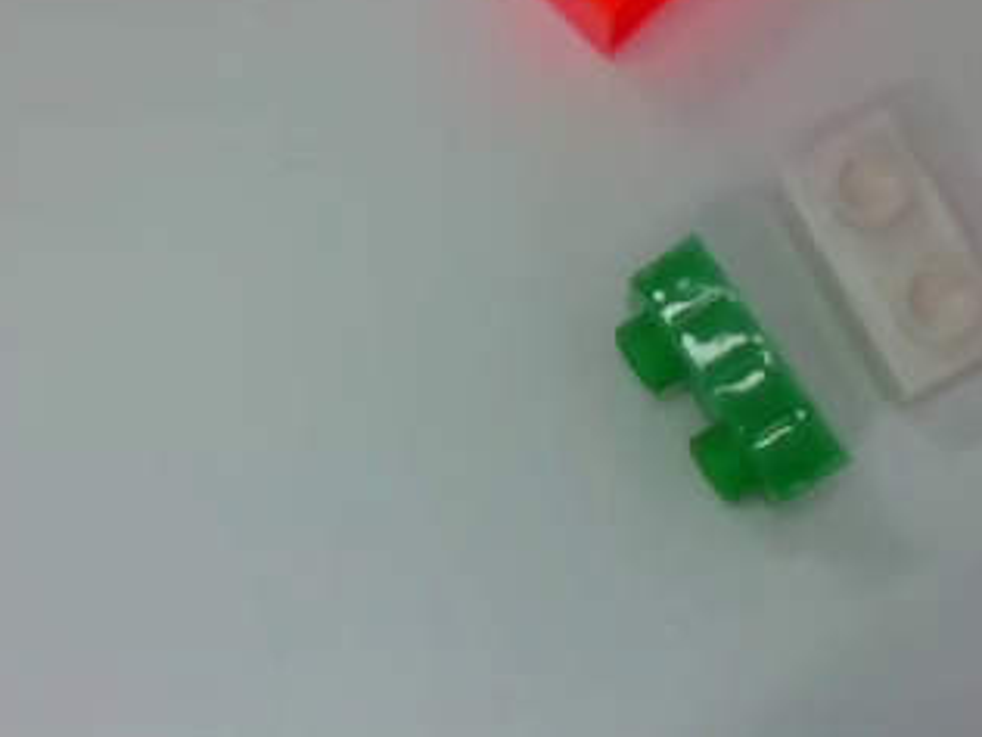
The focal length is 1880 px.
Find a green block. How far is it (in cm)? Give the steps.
Pixel: (688, 337)
Edges: (644, 268), (797, 495)
Span in pixels = √((797 - 644)² + (495 - 268)²) = 274 px
True span ≈ 3.1 cm
Distance from the camera = focal length × true span / span in pixels = 1880 × 3.1 / 274 = 21.3 cm
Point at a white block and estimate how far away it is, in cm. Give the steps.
Pixel: (924, 300)
Edges: (830, 138), (962, 370)
Span in pixels = √((962 - 830)² + (370 - 138)²) = 267 px
True span ≈ 3.2 cm
Distance from the camera = focal length × true span / span in pixels = 1880 × 3.2 / 267 = 22.5 cm
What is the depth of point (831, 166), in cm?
22.6
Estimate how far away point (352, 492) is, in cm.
23.0
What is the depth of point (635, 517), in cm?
22.8
